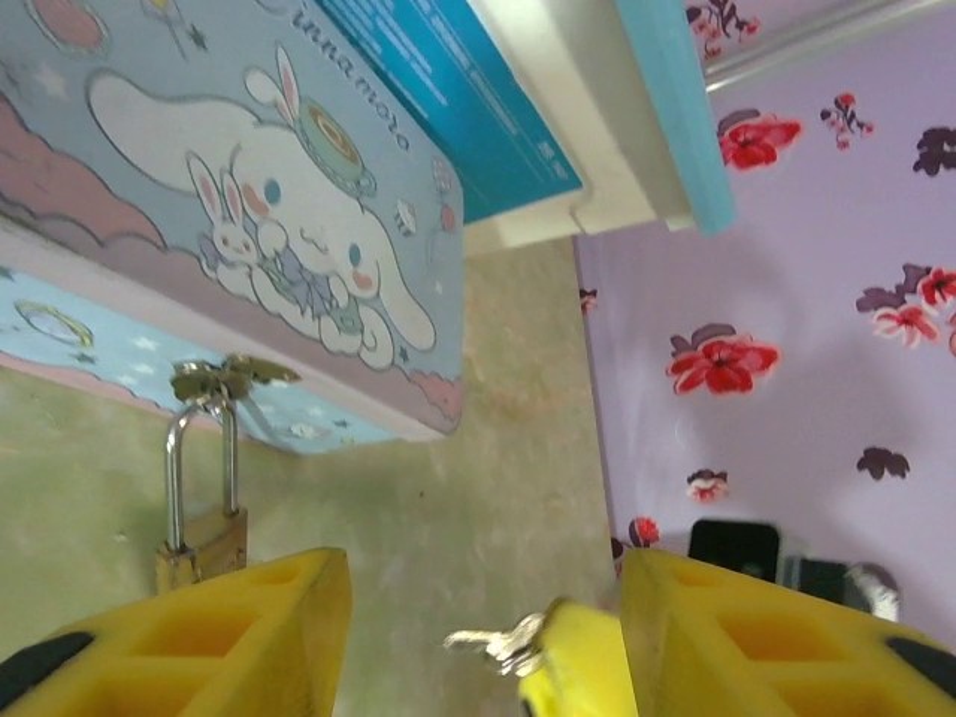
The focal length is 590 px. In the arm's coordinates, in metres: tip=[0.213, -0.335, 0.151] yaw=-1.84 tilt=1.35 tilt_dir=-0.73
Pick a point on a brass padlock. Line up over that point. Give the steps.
Brass padlock: at (203, 548)
Spot straight below the gripper: (12, 594)
Offset right in the image ≈ 0.035 m
Offset up in the image ≈ 0.018 m
Image right, in the arm's axes = (cos(yaw), sin(yaw)) = (cos(-1.84), sin(-1.84)) = (-0.266, -0.964)
Image up, in the arm's axes = (-sin(yaw), cos(yaw)) = (0.964, -0.266)
Move = offset right * image right + offset up * image up = 0.035 * (-0.266, -0.964) + 0.018 * (0.964, -0.266) = (0.008, -0.039) m
Target = tip + move = (0.213, -0.335) + (0.008, -0.039) = (0.221, -0.374) m
Length of the move = sqrt(0.008^2 + (-0.039)^2) = 0.040 m
Lined up before the move (within 0.02 m)? 0.040 >= 0.02, so no
